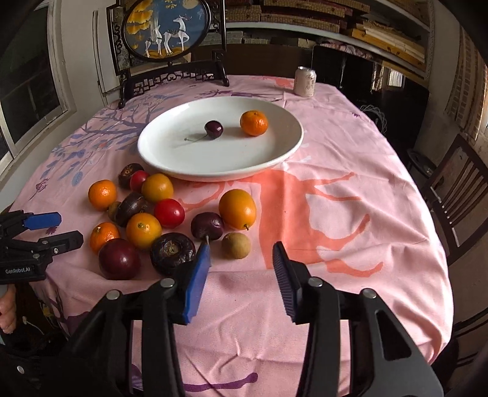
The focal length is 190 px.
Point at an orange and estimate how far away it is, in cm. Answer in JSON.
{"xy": [236, 204], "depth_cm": 16.9}
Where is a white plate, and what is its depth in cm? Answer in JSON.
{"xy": [232, 156], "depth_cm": 25.5}
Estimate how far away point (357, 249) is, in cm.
16.2
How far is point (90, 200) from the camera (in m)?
0.18
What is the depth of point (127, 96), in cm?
51.1
